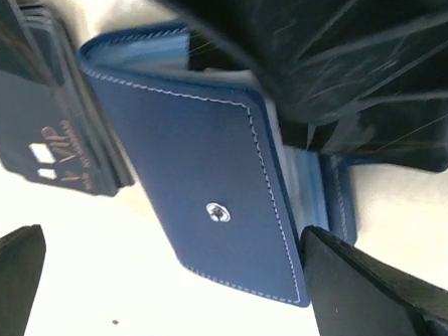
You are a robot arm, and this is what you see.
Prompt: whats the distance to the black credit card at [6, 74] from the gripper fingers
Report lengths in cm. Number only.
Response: 9

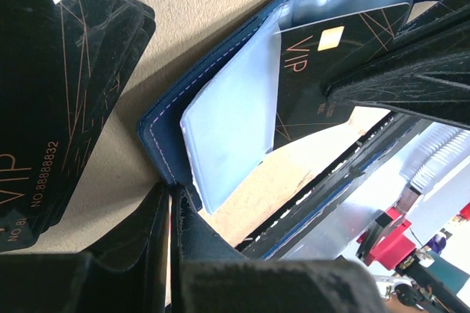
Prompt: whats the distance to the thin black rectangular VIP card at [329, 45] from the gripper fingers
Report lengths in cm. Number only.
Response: 9

